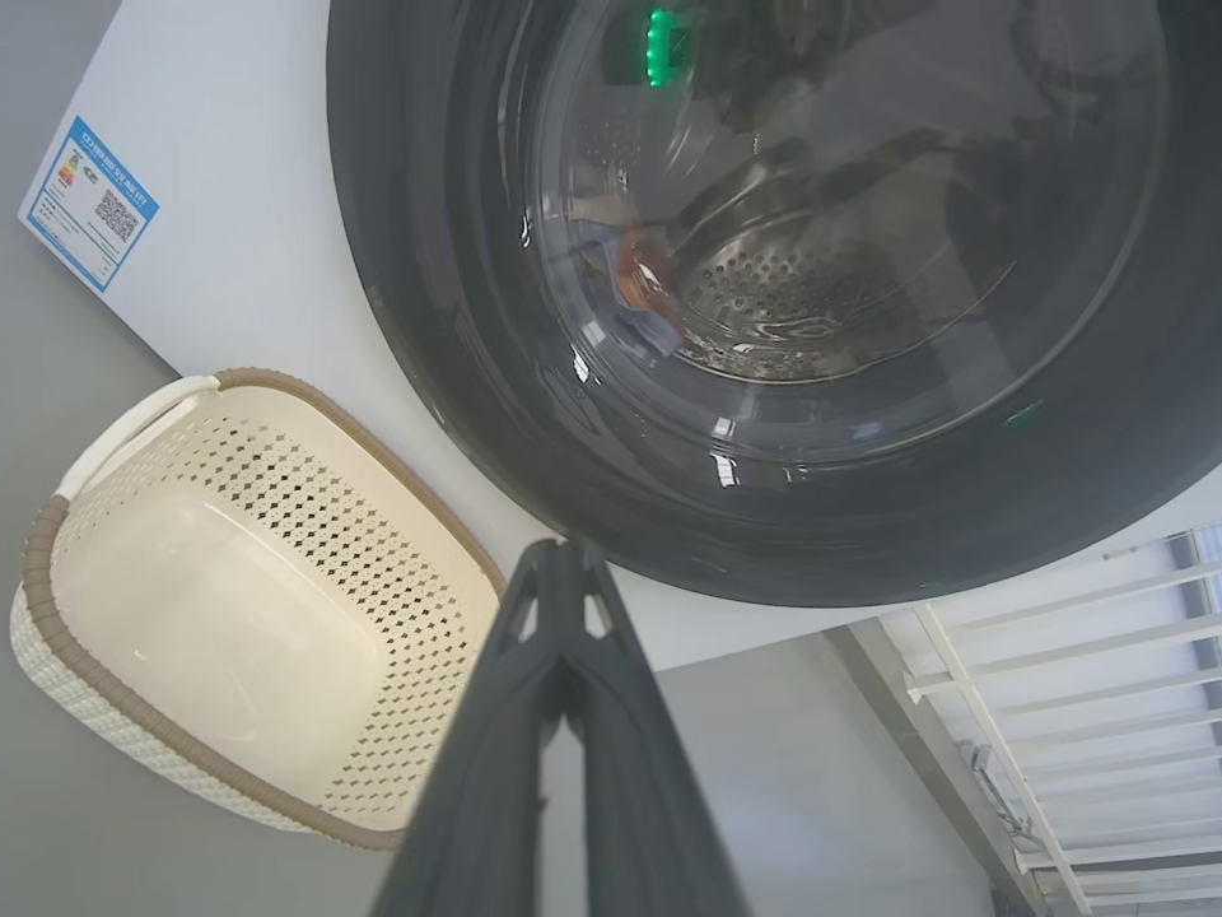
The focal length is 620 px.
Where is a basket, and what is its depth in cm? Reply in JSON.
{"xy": [259, 596], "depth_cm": 47.2}
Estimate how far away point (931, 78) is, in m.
0.275
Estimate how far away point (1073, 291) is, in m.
0.292
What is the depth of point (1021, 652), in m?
1.416
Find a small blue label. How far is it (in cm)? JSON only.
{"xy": [96, 208], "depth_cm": 39.1}
